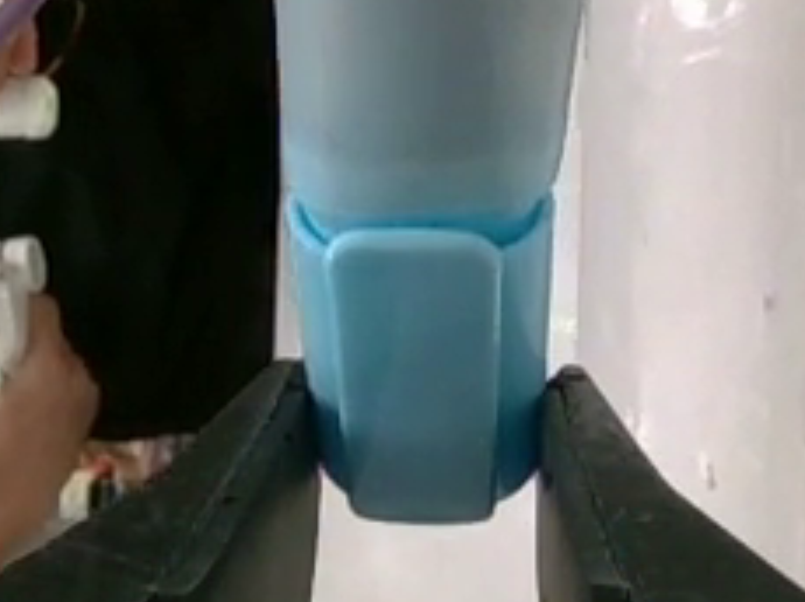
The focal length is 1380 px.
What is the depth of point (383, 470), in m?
0.137
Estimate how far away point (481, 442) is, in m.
0.135
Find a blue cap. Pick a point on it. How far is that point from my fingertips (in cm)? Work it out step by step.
Where the fingertips would meet: at (428, 394), depth ≈ 14.9 cm
Blue cap: at (425, 316), depth ≈ 12.5 cm
Forward = object depth − fingertip depth = 12.5 − 14.9 = -2.4 cm
Right of the fingertips ≈ 0.1 cm
Down from the fingertips ≈ -1.0 cm
Distance = √(forward² + right² + down²) = √((-2.4)² + 0.1² + (-1.0)²) = 2.6 cm
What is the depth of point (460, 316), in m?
0.125
